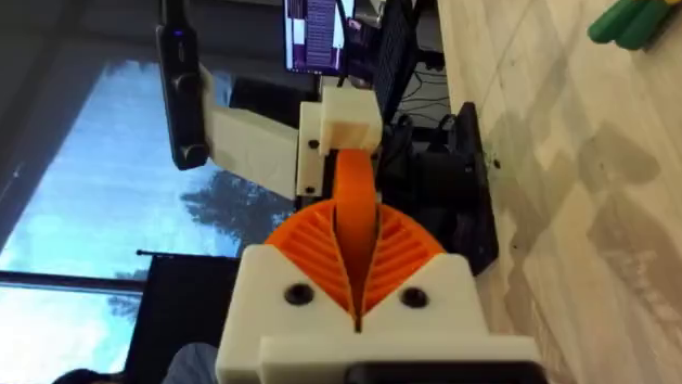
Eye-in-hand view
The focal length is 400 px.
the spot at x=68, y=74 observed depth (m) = 2.25
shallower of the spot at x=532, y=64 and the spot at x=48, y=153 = spot at x=532, y=64
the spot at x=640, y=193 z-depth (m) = 0.22
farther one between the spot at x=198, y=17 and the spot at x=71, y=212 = spot at x=198, y=17
